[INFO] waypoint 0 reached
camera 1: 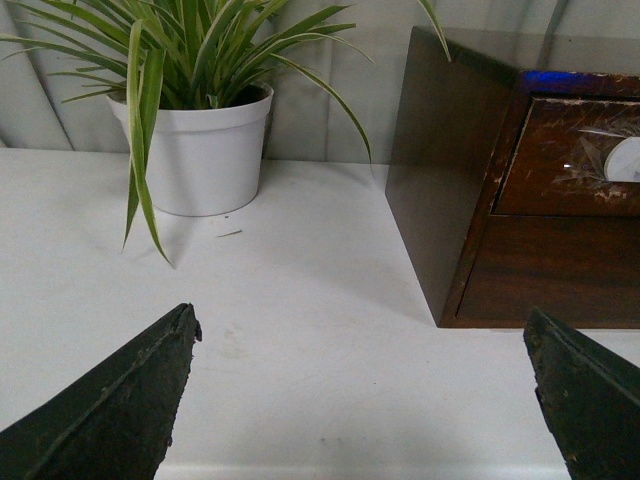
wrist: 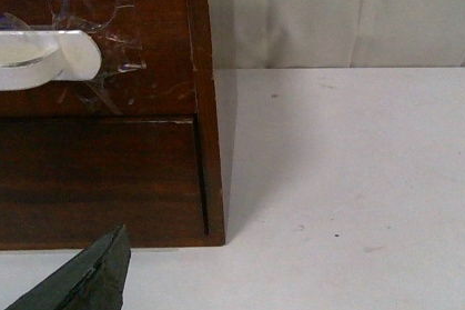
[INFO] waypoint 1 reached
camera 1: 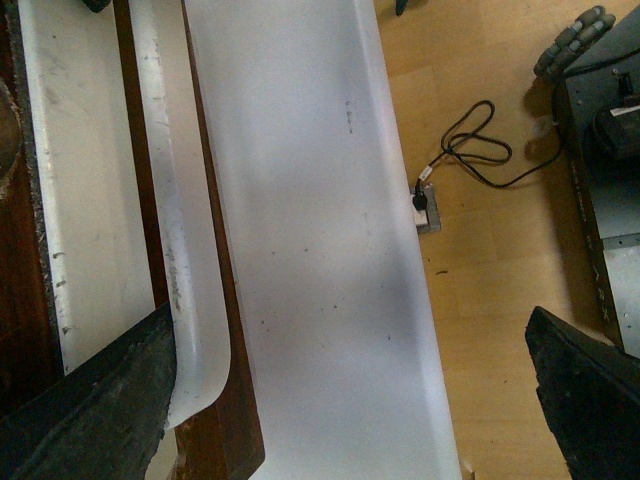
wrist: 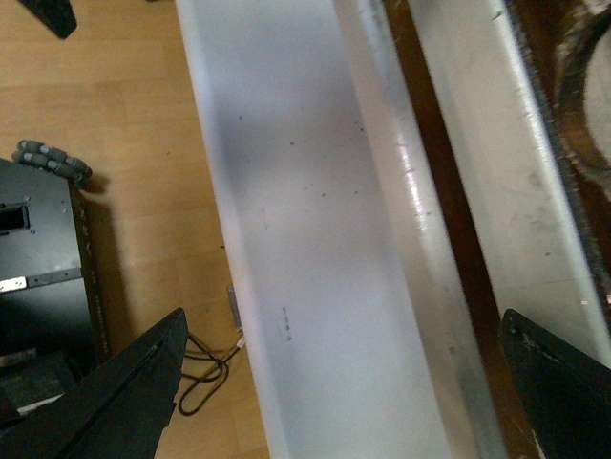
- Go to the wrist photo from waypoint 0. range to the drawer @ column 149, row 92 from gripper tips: 19.5 cm.
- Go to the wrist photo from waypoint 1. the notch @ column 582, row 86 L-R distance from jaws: 5.6 cm to the right.
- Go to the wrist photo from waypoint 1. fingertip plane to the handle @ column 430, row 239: 2.4 cm.
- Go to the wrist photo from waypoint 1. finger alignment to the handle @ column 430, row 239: 3.0 cm to the right; 1.0 cm up.
